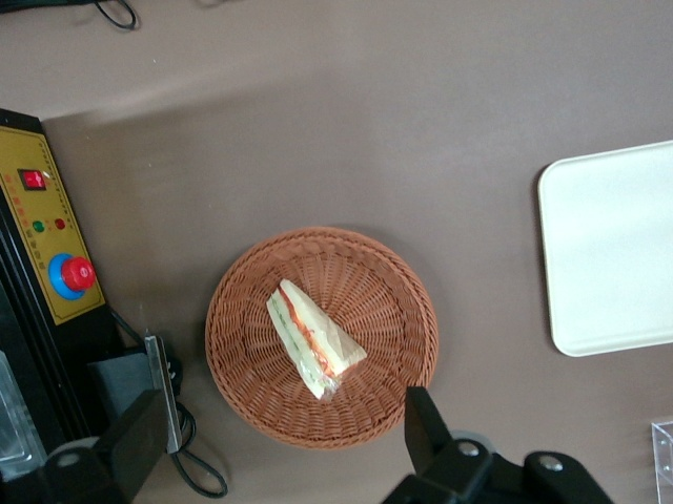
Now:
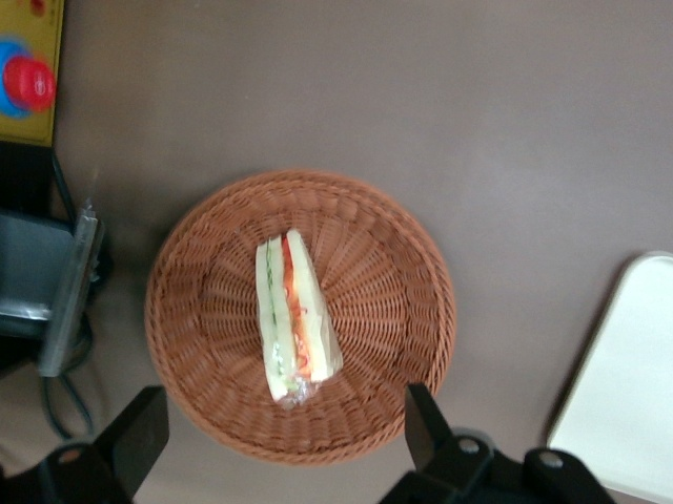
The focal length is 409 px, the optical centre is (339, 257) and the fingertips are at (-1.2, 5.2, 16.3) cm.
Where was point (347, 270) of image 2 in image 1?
[334, 288]
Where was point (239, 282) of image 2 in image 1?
[267, 332]
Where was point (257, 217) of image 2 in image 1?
[256, 282]
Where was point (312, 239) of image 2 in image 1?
[301, 278]
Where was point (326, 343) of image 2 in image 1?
[337, 346]
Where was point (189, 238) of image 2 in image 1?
[218, 319]
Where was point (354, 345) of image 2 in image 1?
[368, 337]
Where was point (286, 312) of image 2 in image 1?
[301, 337]
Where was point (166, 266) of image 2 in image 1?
[212, 344]
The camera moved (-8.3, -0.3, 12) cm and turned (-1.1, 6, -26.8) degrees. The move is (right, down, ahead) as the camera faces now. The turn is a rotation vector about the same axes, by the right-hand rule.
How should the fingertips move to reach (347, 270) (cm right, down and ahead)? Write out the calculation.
Match in image 1: (334, 288)
Lens distortion: small
Corrected for the turn = (334, 288) rotated by (1.1, -6, 26.8) degrees = (281, 265)
Parallax in x = 281 - 347 = -66 px
Pixels from centre = 281 - 339 = -58 px
Depth = (focal length · move right - pixels from centre · move ahead) / parallax = (409 · (-8.3) - (-58) · 12) / (-66) = (-3394.7 - (-696)) / (-66) = -2698.7 / (-66) = 40.9 cm
Right of the camera = (x - centre x) · depth / focal length = (347 - 339) · 40.9 / 409 = 0.8 cm
Down from the camera = (y - centre y) · depth / focal length = (270 - 257) · 40.9 / 409 = 1.3 cm
From the fingertips = (right, down, depth) - fingertips = (0.8, 1.3, 40.9) - (-1.2, 5.2, 16.3) = (2.0, -3.9, 24.6) cm
Between the fingers? no
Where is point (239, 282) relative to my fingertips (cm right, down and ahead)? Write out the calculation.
Match in image 1: (267, 332)
Lens distortion: small
Corrected for the turn = (267, 332) rotated by (1.1, -6, 26.8) degrees = (198, 275)
Parallax in x = 198 - 239 = -41 px
Pixels from centre = 198 - 339 = -141 px
Depth = (focal length · move right - pixels from centre · move ahead) / parallax = (409 · (-8.3) - (-141) · 12) / (-41) = (-3394.7 - (-1692)) / (-41) = -1702.7 / (-41) = 41.5 cm
Right of the camera = (x - centre x) · depth / focal length = (239 - 339) · 41.5 / 409 = -10.1 cm
Down from the camera = (y - centre y) · depth / focal length = (282 - 257) · 41.5 / 409 = 2.5 cm
From the fingertips = (right, down, depth) - fingertips = (-10.1, 2.5, 41.5) - (-1.2, 5.2, 16.3) = (-8.9, -2.7, 25.2) cm
Between the fingers? no
